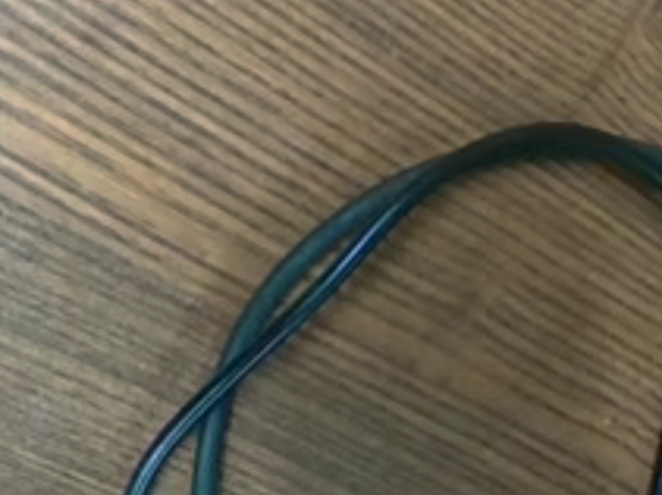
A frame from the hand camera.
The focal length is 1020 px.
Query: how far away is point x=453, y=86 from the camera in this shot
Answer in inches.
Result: 6.8
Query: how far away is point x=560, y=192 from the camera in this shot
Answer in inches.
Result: 7.2
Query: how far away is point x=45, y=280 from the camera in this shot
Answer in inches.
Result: 6.3
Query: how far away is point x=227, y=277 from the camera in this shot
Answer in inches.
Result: 6.6
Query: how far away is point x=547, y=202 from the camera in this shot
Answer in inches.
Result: 7.1
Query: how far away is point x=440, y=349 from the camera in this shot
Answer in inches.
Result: 7.1
